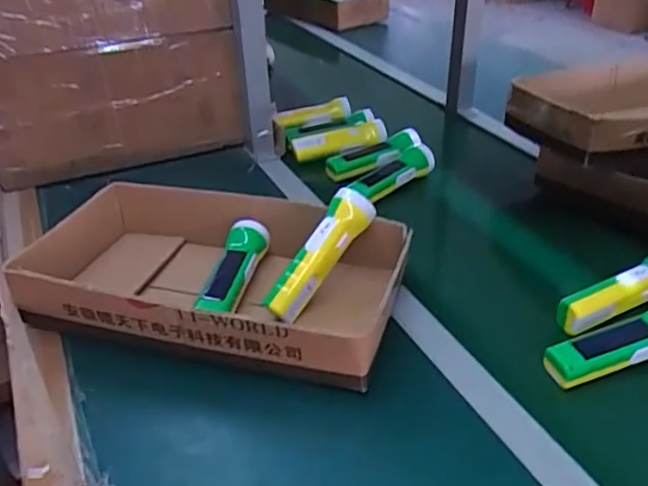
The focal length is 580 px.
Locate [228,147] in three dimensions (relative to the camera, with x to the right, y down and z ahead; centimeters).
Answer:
(-17.2, -17.3, 107.3)

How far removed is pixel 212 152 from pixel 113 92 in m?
0.191

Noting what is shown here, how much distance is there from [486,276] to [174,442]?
579 millimetres

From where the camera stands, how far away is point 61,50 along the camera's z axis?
88.6 centimetres

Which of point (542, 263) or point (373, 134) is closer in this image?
point (542, 263)

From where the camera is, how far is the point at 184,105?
39.34 inches

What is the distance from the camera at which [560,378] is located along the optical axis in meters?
0.586

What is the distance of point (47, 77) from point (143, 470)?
63.8 centimetres

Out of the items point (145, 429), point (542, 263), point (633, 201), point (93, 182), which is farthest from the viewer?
point (93, 182)

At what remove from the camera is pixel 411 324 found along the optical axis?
64.7cm

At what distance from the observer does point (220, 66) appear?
3.312ft

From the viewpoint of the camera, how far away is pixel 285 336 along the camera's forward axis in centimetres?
55.7

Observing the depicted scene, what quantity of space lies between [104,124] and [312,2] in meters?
1.181

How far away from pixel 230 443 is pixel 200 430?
3.4 cm

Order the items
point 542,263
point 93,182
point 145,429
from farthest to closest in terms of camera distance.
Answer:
point 93,182 > point 542,263 > point 145,429

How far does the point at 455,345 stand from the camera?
25.11 inches

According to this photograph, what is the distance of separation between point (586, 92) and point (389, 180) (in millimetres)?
432

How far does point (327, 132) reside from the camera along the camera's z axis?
1.103 meters

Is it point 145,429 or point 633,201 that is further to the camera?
point 633,201

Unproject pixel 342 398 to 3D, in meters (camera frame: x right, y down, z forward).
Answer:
(0.019, 0.153, 0.574)

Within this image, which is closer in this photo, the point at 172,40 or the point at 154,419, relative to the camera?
the point at 154,419

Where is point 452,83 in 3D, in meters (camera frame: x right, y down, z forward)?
(0.286, -0.354, 1.280)

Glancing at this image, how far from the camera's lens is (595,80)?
1.041 m
